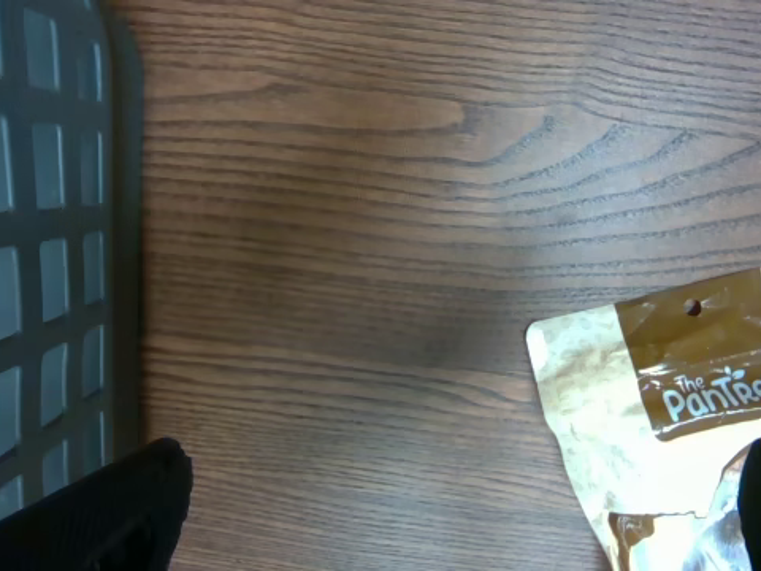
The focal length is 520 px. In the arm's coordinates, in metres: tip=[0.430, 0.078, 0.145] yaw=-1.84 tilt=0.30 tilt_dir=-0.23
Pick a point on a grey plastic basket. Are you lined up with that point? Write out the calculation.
Grey plastic basket: at (45, 165)
Going straight down, the gripper lands at: (459, 307)
Error right in the image ≈ -0.128 m
Error up in the image ≈ 0.060 m
Image right, in the arm's axes = (cos(yaw), sin(yaw)) = (cos(-1.84), sin(-1.84)) = (-0.266, -0.964)
Image up, in the arm's axes = (-sin(yaw), cos(yaw)) = (0.964, -0.266)
Move = error right · image right + error up · image up = -0.128 · (-0.266, -0.964) + 0.060 · (0.964, -0.266) = (0.092, 0.107) m
Target = tip + move = (0.430, 0.078) + (0.092, 0.107) = (0.522, 0.185) m
Distance to move = √(0.092² + 0.107²) = 0.141 m
Lined up (within 0.02 m)? 0.141 ≥ 0.02, so no
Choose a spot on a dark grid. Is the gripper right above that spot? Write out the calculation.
Dark grid: at (2, 95)
Going straight down, the gripper lands at: (459, 307)
Error right in the image ≈ -0.124 m
Error up in the image ≈ 0.077 m
Image right, in the arm's axes = (cos(yaw), sin(yaw)) = (cos(-1.84), sin(-1.84)) = (-0.266, -0.964)
Image up, in the arm's axes = (-sin(yaw), cos(yaw)) = (0.964, -0.266)
Move = error right · image right + error up · image up = -0.124 · (-0.266, -0.964) + 0.077 · (0.964, -0.266) = (0.107, 0.099) m
Target = tip + move = (0.430, 0.078) + (0.107, 0.099) = (0.537, 0.177) m
Distance to move = √(0.107² + 0.099²) = 0.146 m
Lined up (within 0.02 m)? 0.146 ≥ 0.02, so no
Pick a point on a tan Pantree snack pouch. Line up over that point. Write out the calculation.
Tan Pantree snack pouch: at (717, 364)
Going straight down, the gripper lands at: (459, 307)
Error right in the image ≈ 0.126 m
Error up in the image ≈ -0.027 m
Image right, in the arm's axes = (cos(yaw), sin(yaw)) = (cos(-1.84), sin(-1.84)) = (-0.266, -0.964)
Image up, in the arm's axes = (-sin(yaw), cos(yaw)) = (0.964, -0.266)
Move = error right · image right + error up · image up = 0.126 · (-0.266, -0.964) + (-0.027) · (0.964, -0.266) = (-0.060, -0.114) m
Target = tip + move = (0.430, 0.078) + (-0.060, -0.114) = (0.370, -0.036) m
Distance to move = √((-0.060)² + (-0.114)²) = 0.129 m
Already lined up (within 0.02 m)? 0.129 ≥ 0.02, so no
